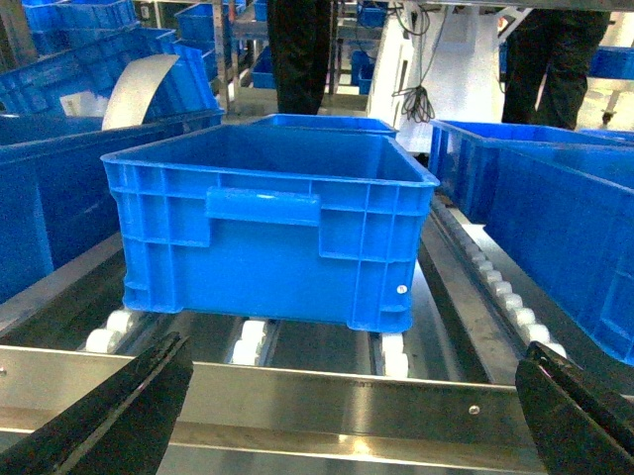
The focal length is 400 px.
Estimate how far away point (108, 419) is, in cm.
7.2
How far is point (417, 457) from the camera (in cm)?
36.1
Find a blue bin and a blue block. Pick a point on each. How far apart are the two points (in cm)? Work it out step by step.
Blue bin: pixel (322, 208), depth ≈ 36.7 cm
Blue block: pixel (562, 212), depth ≈ 49.5 cm
Offset in the image plane ≈ 29.9 cm
Depth offset = 49.5 - 36.7 = 12.8 cm
Straight-line distance = √(offset in the image plane² + depth offset²) = √(29.9² + 12.8²) = 32.5 cm
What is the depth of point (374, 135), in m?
0.75
